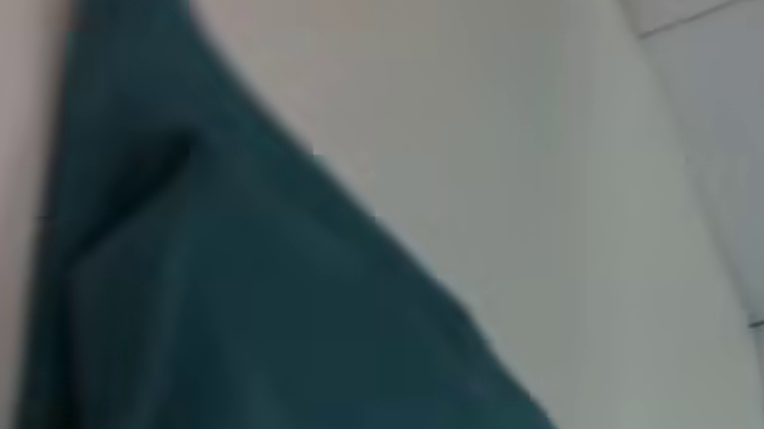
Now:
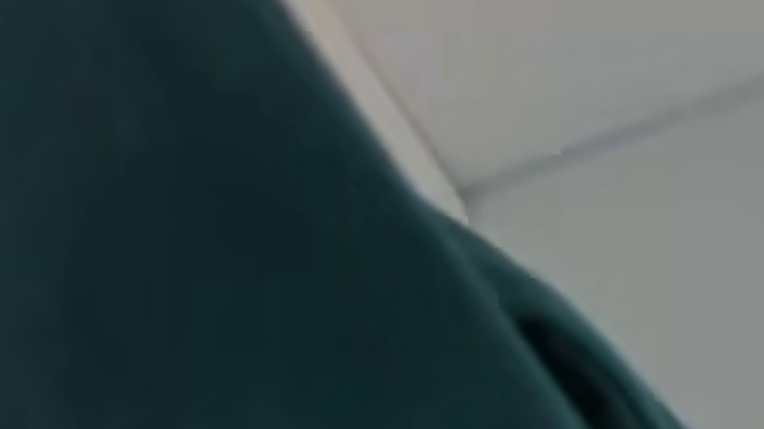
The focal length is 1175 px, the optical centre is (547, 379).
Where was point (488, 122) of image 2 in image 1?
out of view
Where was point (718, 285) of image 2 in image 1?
out of view
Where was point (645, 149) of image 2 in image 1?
out of view
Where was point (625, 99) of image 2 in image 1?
out of view
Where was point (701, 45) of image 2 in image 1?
out of view
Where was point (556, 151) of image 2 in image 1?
out of view
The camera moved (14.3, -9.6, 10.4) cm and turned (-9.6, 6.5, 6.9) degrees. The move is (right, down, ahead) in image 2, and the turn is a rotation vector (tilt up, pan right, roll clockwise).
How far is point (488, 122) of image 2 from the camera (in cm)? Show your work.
In image 1: out of view, so can't triangulate
Depth ≈ 107.4 cm
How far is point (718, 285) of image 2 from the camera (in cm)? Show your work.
In image 1: out of view, so can't triangulate
Depth ≈ 98.2 cm
